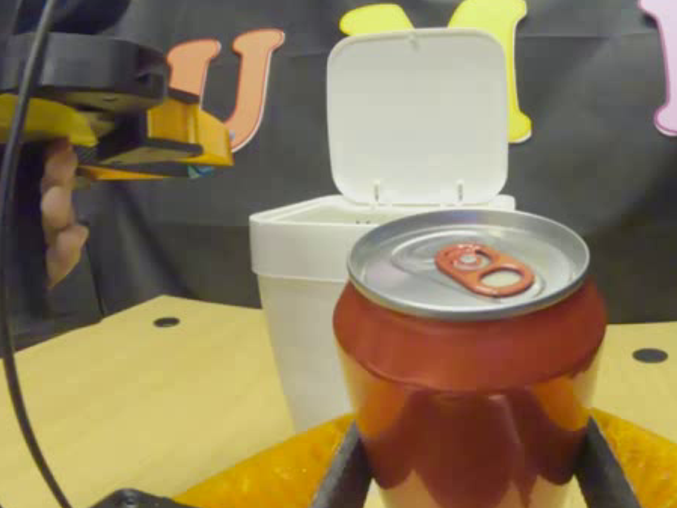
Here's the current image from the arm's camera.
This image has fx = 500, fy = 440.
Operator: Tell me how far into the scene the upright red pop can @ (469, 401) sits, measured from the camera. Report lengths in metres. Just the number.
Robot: 0.086
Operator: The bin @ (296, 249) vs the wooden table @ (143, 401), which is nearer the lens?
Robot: bin
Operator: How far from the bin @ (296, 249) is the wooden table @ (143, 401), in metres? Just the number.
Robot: 0.446
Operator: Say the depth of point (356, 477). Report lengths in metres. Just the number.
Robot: 0.120
